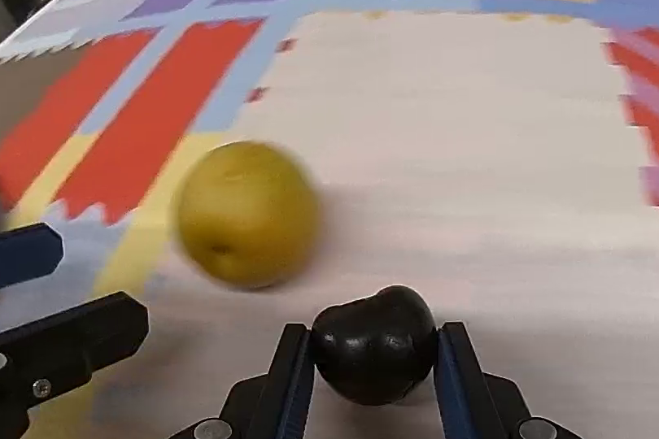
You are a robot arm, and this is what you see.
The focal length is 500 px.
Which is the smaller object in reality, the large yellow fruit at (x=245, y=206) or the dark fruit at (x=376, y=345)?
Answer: The dark fruit
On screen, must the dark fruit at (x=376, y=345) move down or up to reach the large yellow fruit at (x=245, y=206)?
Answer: Up
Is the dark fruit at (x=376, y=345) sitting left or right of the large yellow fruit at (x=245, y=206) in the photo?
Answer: Right
